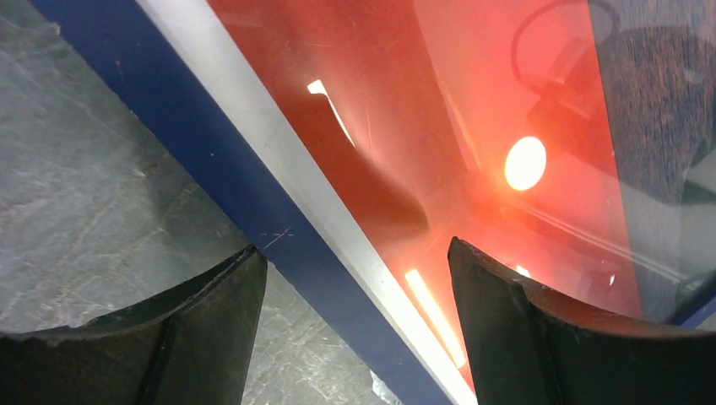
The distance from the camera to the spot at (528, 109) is 171 mm.
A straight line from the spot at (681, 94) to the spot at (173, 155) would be 259 mm long.
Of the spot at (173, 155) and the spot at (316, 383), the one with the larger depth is the spot at (316, 383).
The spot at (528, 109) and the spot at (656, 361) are 145 mm apart.
